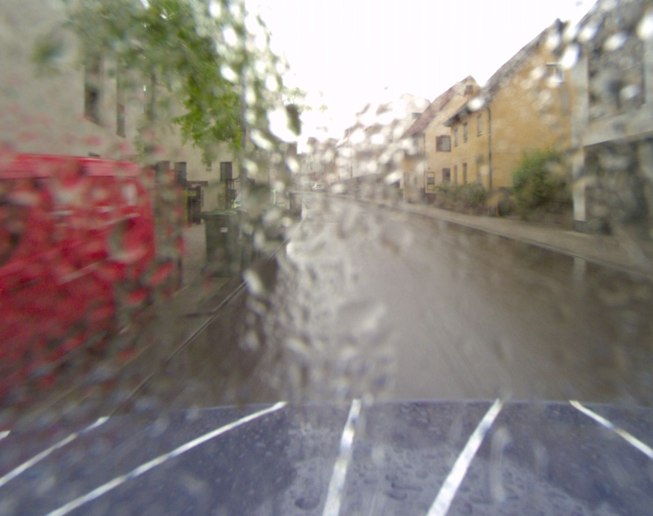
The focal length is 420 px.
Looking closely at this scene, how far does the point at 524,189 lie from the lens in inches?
602

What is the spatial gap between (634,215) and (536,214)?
4.97 metres

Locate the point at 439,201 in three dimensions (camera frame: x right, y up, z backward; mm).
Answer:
(7466, 3702, -26765)

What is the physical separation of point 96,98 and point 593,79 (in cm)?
1469

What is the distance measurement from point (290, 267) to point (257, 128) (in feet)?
12.7

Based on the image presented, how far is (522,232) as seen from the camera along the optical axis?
45.8ft

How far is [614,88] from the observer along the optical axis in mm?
10611

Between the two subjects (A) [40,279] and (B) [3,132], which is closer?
(A) [40,279]

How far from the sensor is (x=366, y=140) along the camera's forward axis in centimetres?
5246

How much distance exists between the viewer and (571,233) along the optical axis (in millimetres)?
12846

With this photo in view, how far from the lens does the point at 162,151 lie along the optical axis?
2929cm

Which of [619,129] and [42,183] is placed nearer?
[42,183]

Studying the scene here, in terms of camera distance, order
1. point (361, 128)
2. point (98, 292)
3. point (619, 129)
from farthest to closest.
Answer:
point (361, 128) > point (619, 129) > point (98, 292)

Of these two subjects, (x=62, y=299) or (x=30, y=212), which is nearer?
(x=30, y=212)

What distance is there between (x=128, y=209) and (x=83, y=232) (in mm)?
714

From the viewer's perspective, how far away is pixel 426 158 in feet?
108

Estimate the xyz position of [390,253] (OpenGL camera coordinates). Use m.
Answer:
(1.63, 0.13, -10.42)

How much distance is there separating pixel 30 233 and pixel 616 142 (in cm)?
1210

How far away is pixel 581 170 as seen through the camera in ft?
39.0

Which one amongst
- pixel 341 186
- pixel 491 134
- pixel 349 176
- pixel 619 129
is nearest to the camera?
pixel 619 129

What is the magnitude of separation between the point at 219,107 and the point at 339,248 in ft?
19.8

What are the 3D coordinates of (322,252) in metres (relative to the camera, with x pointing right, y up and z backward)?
(-0.03, 0.18, -10.90)

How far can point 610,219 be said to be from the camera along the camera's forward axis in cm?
1136
